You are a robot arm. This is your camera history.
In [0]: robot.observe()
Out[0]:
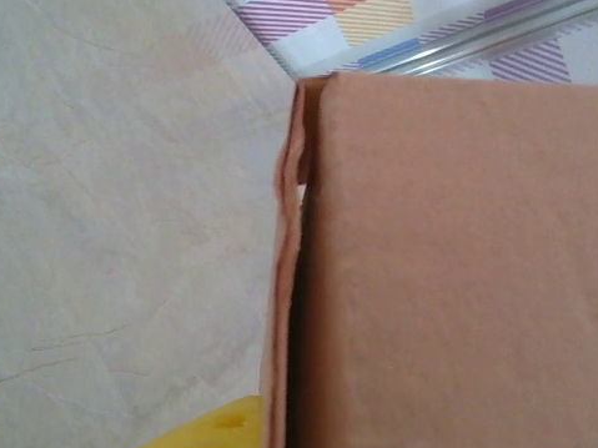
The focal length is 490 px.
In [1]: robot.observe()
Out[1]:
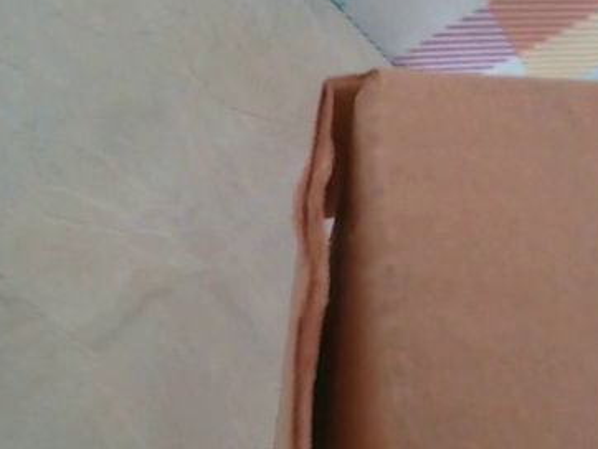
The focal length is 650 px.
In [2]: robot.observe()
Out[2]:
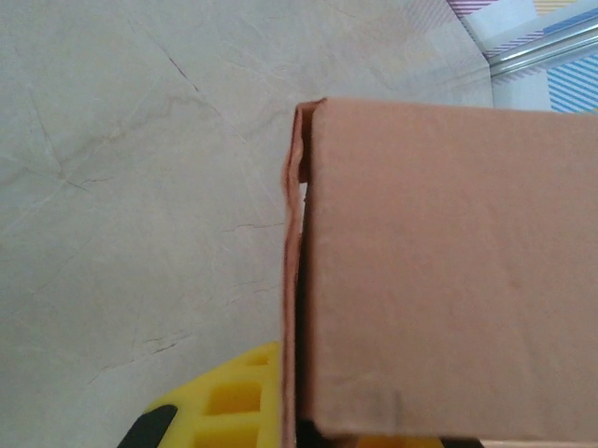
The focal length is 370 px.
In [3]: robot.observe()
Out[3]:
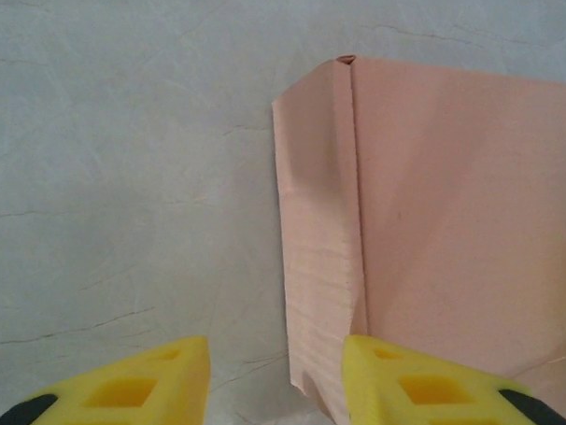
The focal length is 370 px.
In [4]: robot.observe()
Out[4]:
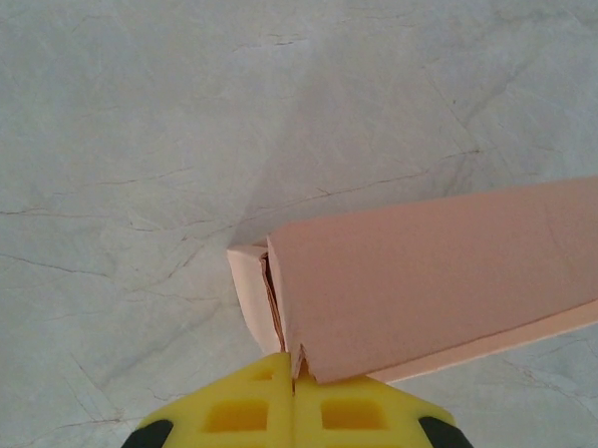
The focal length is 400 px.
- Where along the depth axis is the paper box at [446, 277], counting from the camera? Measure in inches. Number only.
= 3.4
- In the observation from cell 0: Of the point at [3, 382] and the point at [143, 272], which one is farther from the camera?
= point at [143, 272]
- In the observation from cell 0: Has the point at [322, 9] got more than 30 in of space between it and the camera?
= no
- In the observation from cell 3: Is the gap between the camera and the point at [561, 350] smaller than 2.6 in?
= no
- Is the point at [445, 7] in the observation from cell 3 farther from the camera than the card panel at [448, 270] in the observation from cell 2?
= yes
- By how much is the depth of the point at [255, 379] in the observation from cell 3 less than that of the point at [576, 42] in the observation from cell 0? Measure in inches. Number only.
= 21.7
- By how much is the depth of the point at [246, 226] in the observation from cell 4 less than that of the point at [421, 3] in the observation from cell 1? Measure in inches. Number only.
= 13.1
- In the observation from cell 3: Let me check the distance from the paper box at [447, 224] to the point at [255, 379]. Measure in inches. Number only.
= 3.2
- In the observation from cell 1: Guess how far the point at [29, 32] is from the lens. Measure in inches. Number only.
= 7.8
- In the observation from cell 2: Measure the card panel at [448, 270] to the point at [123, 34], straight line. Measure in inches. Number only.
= 5.8
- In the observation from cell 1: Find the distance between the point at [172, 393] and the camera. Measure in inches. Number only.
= 7.4
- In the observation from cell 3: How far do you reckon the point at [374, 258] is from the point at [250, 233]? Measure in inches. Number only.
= 1.9
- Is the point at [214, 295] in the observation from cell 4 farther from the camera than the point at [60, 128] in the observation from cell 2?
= yes
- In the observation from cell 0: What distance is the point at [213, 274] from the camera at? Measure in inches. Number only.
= 12.1
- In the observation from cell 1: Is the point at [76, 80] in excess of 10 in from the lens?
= no
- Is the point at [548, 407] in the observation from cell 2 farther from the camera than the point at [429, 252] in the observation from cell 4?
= no
